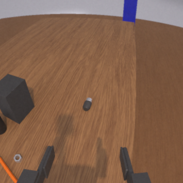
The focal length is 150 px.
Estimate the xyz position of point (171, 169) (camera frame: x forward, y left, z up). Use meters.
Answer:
(0.979, -0.618, -0.610)

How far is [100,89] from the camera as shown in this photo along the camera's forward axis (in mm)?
444

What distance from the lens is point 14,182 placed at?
23.9 cm

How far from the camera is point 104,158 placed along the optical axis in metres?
0.290

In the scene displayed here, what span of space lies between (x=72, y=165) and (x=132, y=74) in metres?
0.347

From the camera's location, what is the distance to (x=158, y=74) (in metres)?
1.892

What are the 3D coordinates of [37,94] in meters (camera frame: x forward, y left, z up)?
(0.433, 0.158, -0.008)

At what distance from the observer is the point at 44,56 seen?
0.596 m

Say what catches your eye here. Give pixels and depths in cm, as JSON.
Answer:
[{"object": "nut", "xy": [16, 157], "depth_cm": 28.2}, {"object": "box", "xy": [13, 97], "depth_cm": 31.0}, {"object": "pencil", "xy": [7, 169], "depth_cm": 25.4}, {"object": "plug", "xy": [87, 104], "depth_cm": 37.6}]

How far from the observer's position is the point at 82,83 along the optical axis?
0.467 m

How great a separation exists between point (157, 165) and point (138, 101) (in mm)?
698

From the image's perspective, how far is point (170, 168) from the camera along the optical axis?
99.0cm

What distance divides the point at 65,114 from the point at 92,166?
15.0 cm

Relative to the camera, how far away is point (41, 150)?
30.1 cm

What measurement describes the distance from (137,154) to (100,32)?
0.925 meters
